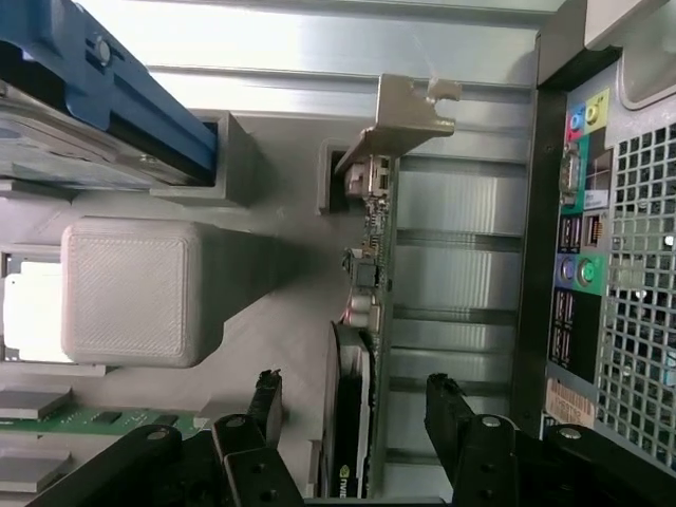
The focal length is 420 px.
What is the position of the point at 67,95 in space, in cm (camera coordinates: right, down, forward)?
(-5.7, -3.4, 8.6)

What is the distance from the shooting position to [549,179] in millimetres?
203

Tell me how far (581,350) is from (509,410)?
53 mm

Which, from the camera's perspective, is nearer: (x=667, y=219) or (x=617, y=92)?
(x=667, y=219)

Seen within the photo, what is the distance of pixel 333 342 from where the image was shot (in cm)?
16.2

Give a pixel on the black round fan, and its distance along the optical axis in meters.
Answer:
(349,421), 0.143 meters

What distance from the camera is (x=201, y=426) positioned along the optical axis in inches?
7.72

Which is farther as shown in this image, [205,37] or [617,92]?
[205,37]

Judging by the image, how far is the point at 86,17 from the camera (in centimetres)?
8.6

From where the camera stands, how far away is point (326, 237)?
217mm

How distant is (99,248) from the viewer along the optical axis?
0.08 meters

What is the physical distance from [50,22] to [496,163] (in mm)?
200

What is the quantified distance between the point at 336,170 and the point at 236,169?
0.05 meters

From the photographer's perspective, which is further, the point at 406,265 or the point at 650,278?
the point at 406,265

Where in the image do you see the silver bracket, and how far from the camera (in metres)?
(406, 115), 0.096 metres

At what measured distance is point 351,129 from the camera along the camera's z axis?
0.22m

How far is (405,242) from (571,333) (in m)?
0.09

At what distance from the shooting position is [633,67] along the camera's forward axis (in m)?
0.16

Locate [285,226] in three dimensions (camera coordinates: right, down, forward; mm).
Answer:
(-27, -17, 217)
